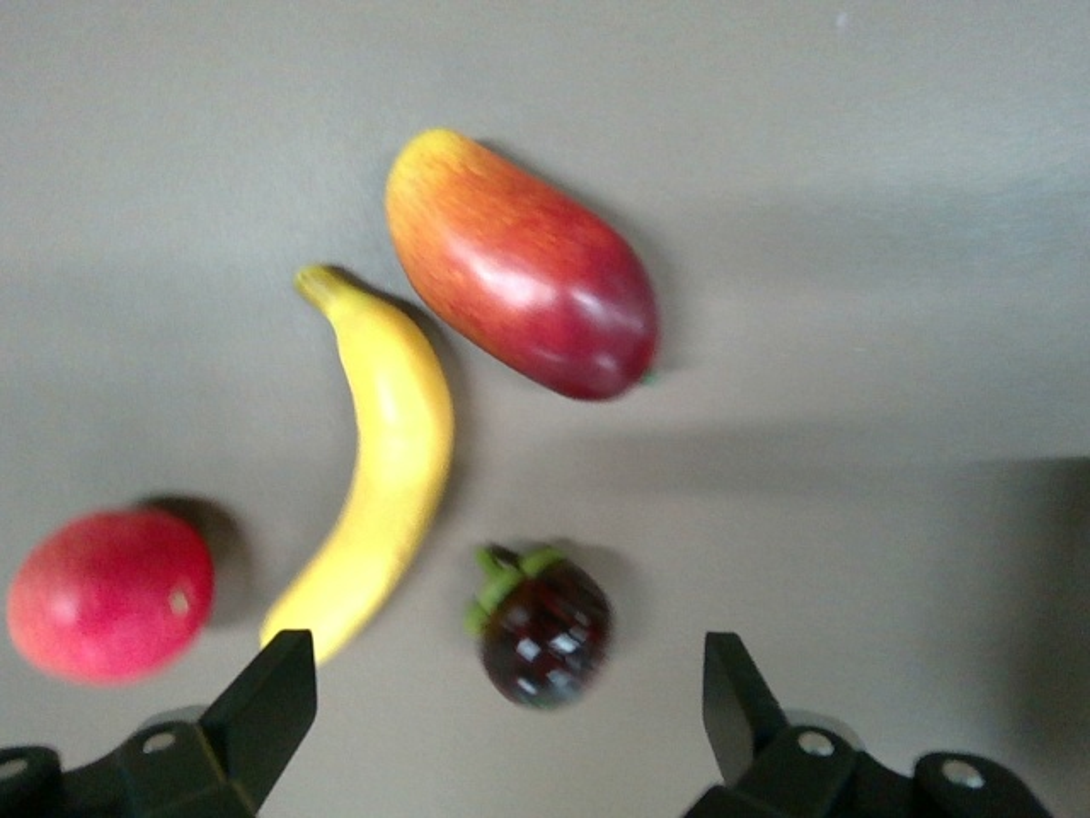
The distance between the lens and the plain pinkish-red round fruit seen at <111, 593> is twenty-seven centimetres.
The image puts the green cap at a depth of twenty-eight centimetres.
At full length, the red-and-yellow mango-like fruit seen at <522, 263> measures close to twelve centimetres.
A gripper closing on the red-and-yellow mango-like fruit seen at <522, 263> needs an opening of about six centimetres.
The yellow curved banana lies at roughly twenty-seven centimetres from the camera.
